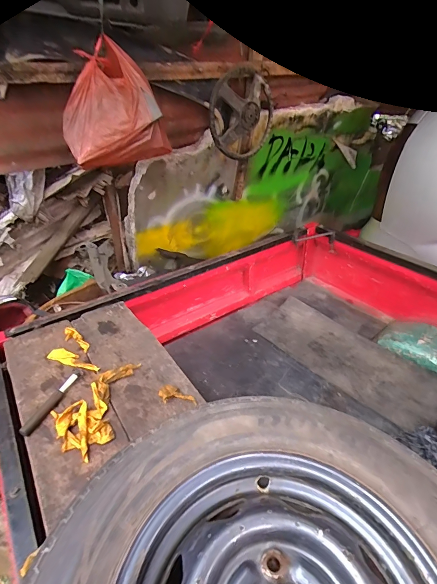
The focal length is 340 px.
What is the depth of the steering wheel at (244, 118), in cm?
159.6
